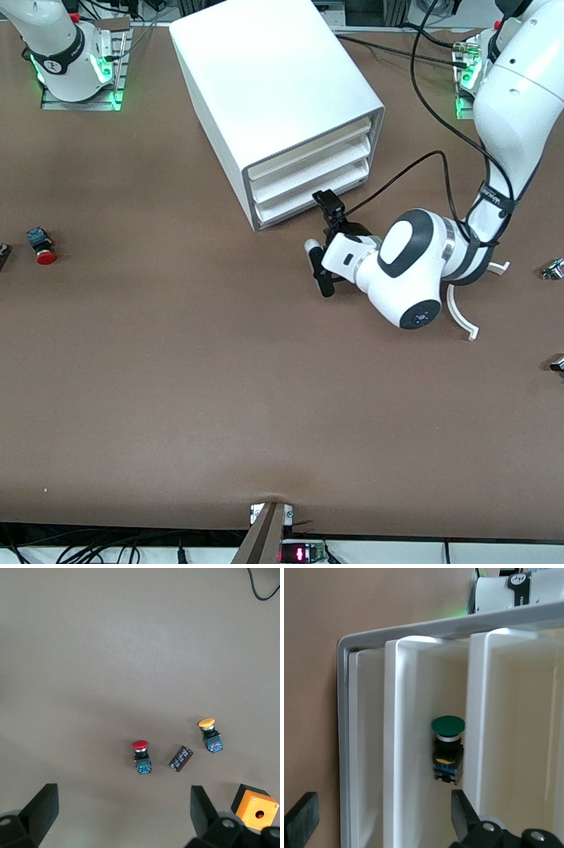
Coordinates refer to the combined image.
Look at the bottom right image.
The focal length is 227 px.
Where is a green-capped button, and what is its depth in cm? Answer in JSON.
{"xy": [448, 749], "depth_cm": 26.0}
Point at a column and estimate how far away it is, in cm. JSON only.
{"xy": [367, 743], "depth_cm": 25.5}
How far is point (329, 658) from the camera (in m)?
0.24
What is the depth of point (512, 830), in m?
0.37
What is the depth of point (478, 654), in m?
0.16
